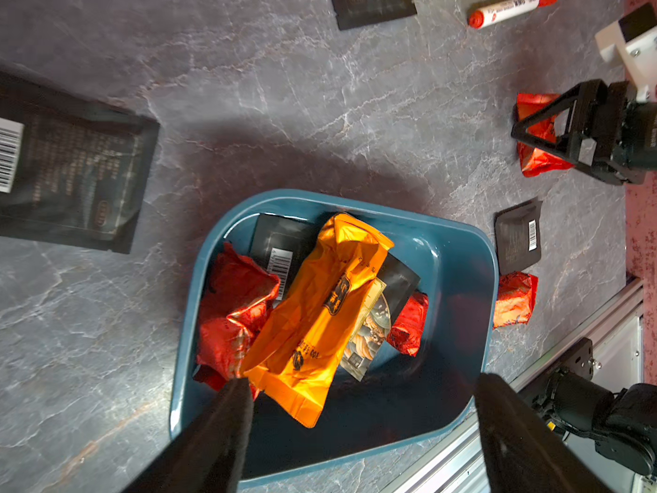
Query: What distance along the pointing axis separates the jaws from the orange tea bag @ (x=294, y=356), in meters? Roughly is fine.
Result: 0.07 m
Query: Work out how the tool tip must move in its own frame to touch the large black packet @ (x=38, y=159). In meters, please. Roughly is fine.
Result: left 0.18 m, up 0.03 m, forward 0.11 m
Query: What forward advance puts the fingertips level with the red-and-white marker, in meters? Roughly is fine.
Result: 0.33 m
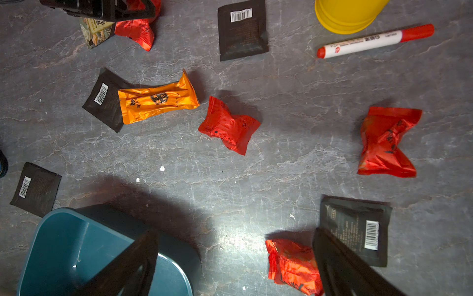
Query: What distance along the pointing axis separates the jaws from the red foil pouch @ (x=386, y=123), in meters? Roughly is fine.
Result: 0.14 m
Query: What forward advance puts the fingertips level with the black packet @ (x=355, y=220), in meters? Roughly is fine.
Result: 0.10 m
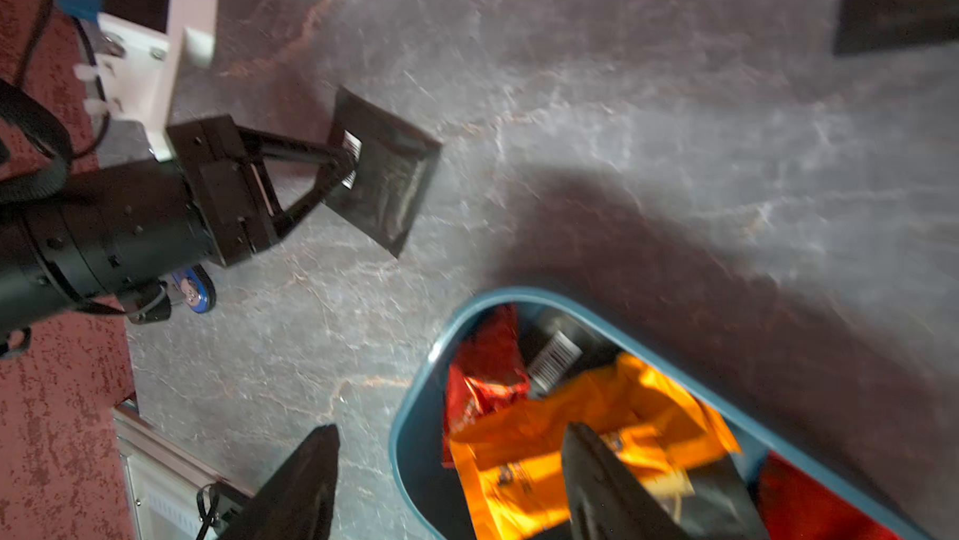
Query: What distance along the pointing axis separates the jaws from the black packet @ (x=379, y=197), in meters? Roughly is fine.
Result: 0.18 m
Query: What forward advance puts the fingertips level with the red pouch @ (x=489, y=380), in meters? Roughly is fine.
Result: 0.08 m
